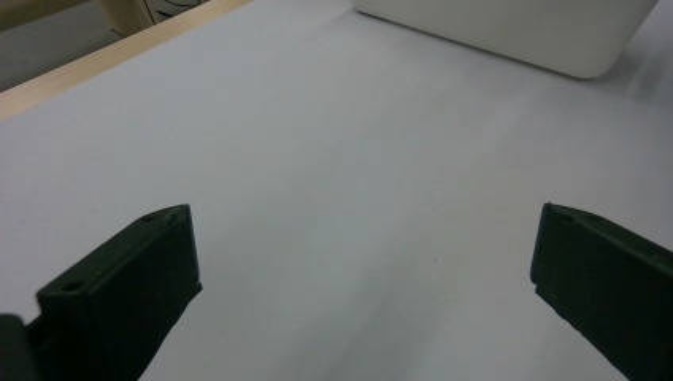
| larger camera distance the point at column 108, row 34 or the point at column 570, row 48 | the point at column 108, row 34 |
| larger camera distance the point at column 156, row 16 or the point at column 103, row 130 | the point at column 156, row 16 |
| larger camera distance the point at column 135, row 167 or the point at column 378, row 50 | the point at column 378, row 50 |
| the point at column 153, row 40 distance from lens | 41.8 cm |
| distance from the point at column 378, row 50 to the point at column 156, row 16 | 166.5 cm |
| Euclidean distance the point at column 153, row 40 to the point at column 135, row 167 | 24.5 cm |
